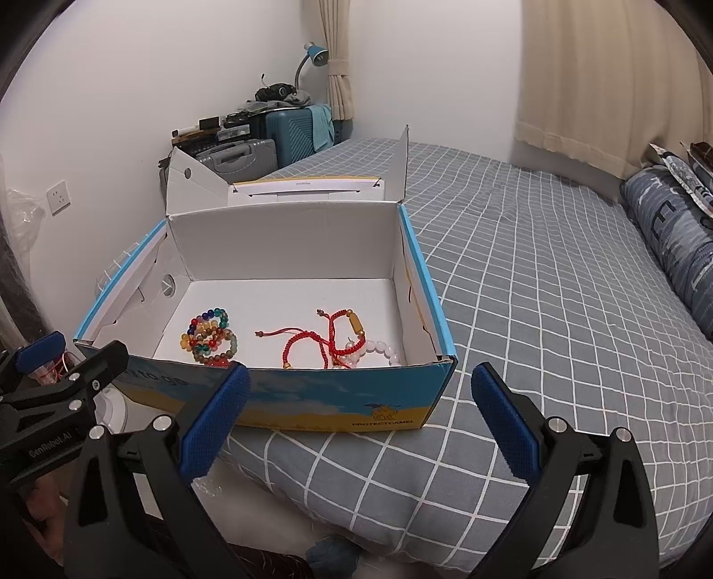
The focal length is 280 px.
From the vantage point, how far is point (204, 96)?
0.796 m

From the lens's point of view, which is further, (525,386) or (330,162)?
(330,162)

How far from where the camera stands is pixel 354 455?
21.2 cm

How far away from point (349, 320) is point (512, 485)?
261mm

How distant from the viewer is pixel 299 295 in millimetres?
372

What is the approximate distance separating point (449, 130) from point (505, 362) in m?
1.207

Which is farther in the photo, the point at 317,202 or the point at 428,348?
the point at 317,202

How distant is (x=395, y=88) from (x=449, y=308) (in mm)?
1259

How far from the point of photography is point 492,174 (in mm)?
959

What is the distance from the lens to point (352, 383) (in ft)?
0.545

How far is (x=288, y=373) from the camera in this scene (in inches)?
6.18

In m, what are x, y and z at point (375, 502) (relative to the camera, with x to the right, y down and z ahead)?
(0.010, 0.179, 0.181)

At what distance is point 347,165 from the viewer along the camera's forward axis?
1.016m

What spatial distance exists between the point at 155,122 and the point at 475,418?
4.144ft

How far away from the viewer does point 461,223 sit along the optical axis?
0.623 meters

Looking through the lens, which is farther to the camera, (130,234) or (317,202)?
(130,234)

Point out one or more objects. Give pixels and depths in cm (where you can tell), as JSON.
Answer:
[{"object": "white bead bracelet", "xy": [379, 350]}, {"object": "bed", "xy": [535, 290], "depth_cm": 40.5}, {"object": "blue pillow", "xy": [669, 232]}]

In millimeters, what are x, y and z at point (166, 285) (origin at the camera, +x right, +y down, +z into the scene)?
(-286, -7, 324)
